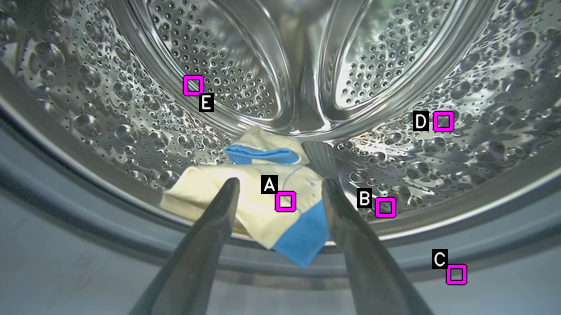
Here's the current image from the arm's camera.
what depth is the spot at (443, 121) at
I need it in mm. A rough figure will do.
261 mm
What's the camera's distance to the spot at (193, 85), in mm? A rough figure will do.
357 mm
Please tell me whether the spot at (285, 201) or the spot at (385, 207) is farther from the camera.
The spot at (385, 207)
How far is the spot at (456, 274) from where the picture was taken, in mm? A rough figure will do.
121 mm
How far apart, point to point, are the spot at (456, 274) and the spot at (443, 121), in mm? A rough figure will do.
202 mm
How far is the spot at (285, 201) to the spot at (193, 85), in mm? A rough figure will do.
284 mm
